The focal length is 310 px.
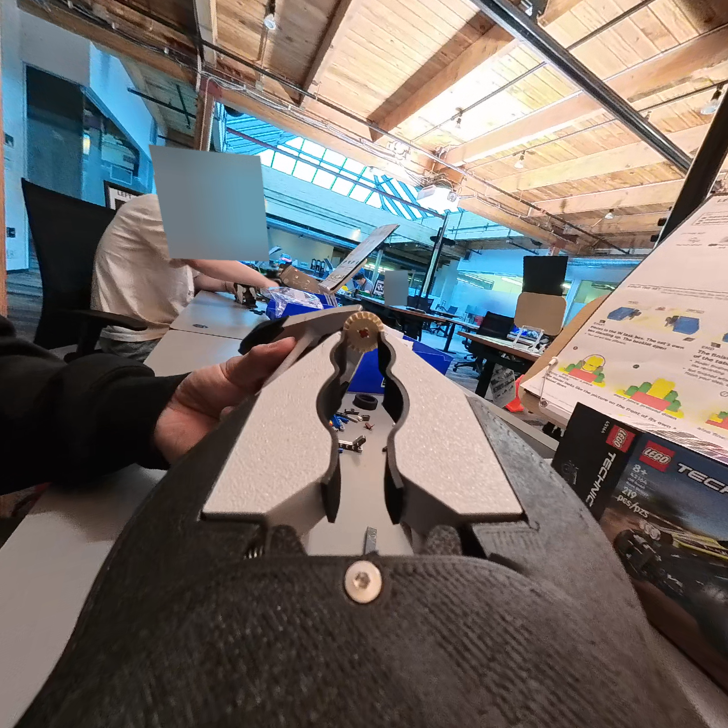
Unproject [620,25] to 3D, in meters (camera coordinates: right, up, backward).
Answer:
(2.102, 2.768, -2.565)

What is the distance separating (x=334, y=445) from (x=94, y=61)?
614.2 centimetres

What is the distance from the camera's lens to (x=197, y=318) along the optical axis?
2.949 feet

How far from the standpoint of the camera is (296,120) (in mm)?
4584

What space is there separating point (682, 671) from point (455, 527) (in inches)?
12.70

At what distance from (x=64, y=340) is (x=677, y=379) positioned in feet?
5.472

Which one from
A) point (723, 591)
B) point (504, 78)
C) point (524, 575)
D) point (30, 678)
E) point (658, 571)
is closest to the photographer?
point (524, 575)

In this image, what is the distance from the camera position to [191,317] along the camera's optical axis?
0.883 metres

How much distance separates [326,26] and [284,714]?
190.28 inches

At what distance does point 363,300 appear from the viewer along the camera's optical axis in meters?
4.309

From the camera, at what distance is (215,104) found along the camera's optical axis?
14.231ft

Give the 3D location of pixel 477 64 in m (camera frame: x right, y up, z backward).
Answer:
(1.102, 2.882, -3.016)

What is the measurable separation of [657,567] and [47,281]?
161.7 centimetres

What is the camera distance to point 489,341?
2196 millimetres

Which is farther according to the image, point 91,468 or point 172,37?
point 172,37

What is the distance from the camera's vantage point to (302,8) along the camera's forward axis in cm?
312.1

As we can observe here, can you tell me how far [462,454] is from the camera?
0.076 meters

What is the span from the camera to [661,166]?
13.919ft

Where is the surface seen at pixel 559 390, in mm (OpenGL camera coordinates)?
(288, -40, -462)

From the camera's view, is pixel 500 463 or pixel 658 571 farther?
pixel 658 571

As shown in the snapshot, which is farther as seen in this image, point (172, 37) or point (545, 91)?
point (172, 37)

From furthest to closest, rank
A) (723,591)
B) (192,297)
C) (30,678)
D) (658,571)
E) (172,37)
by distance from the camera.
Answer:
(172,37) → (192,297) → (658,571) → (723,591) → (30,678)

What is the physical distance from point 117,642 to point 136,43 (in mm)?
5812
